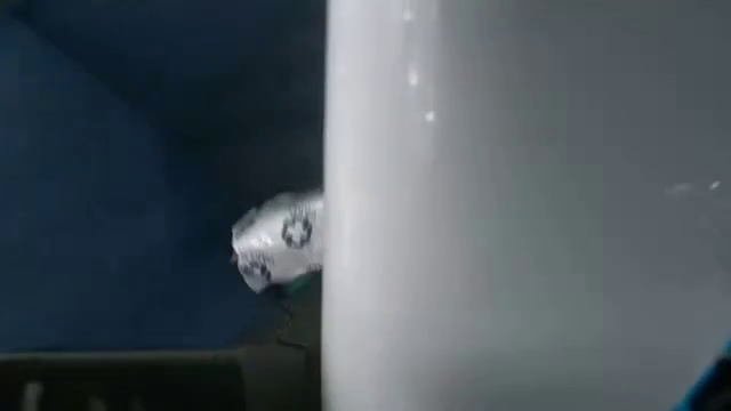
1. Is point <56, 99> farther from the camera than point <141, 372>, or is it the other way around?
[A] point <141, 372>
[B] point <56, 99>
[B] point <56, 99>
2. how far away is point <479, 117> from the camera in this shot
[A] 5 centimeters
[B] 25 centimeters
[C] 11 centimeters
[A] 5 centimeters
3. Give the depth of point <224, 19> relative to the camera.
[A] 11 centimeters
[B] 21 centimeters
[B] 21 centimeters
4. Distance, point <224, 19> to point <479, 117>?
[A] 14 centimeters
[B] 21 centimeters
[B] 21 centimeters
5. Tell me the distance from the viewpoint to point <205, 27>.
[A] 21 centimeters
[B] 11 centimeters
[A] 21 centimeters
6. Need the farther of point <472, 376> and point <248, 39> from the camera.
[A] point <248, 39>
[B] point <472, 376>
[A] point <248, 39>
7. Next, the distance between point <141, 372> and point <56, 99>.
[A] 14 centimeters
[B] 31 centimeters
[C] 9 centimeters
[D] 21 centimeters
[D] 21 centimeters
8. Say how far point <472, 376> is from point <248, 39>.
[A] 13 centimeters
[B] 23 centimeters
[B] 23 centimeters
